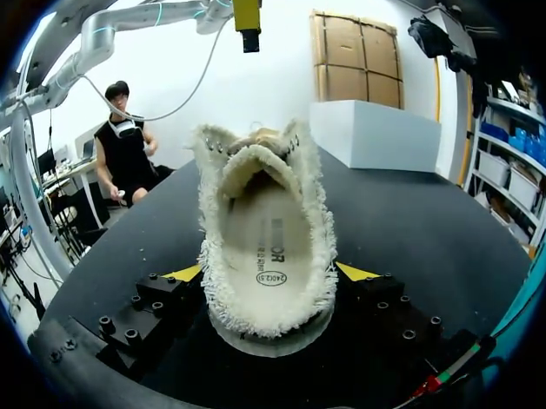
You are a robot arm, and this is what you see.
Seen from the camera, the spot at x=343, y=151 lies at a depth of 0.37 m.
From the lens, the spot at x=179, y=113 is about 1.35 m away.
The z-distance from the camera to the shoe at x=267, y=220 is 0.14 m.
Of the pale insole at x=269, y=248 and the spot at x=293, y=115, the one nearer the lens is the pale insole at x=269, y=248.
In camera coordinates, the spot at x=426, y=151 has a depth of 0.33 m.
From where the picture was taken, the spot at x=220, y=174 is about 0.12 m away.
